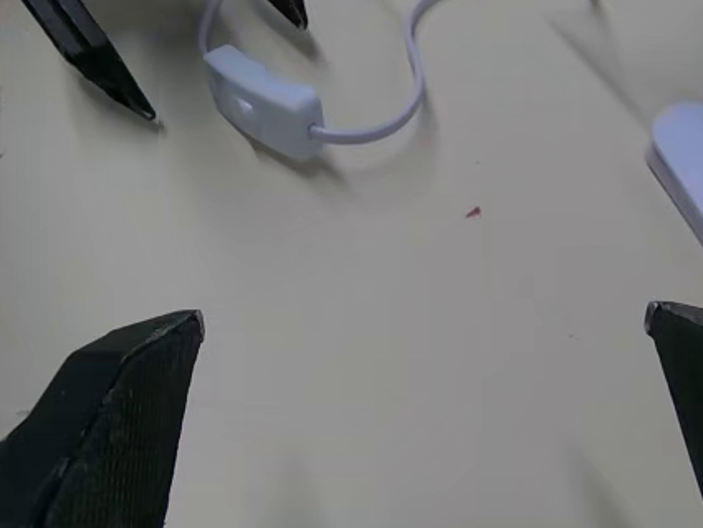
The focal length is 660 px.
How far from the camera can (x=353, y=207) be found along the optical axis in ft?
0.791

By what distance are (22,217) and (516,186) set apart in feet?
0.602

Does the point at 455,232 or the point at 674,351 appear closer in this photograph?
the point at 674,351

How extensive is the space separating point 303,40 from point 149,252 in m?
0.126

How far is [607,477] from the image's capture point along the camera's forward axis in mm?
183

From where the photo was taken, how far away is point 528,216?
9.47 inches

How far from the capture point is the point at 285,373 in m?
0.203

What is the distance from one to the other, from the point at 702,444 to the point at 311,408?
4.97 inches

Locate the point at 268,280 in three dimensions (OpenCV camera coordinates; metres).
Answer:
(-0.028, 0.006, 0.223)

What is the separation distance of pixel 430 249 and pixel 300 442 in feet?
0.271

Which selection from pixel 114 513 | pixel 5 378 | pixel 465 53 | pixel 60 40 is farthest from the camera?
pixel 465 53

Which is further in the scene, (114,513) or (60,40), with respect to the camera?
(60,40)

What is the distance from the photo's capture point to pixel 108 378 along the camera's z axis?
2.84 inches

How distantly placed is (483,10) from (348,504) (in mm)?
235

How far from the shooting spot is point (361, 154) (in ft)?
0.839

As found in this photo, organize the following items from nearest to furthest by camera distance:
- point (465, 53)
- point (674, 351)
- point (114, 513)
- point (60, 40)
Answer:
point (114, 513)
point (674, 351)
point (60, 40)
point (465, 53)

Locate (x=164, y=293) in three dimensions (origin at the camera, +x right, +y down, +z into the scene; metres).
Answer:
(-0.063, 0.010, 0.220)

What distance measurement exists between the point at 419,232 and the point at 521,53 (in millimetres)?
114

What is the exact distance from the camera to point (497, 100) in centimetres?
27.5

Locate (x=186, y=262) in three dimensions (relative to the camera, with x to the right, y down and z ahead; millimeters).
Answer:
(-57, -1, 227)

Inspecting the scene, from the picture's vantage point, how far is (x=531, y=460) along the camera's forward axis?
187 millimetres

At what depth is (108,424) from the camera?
68mm

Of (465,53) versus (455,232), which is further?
(465,53)
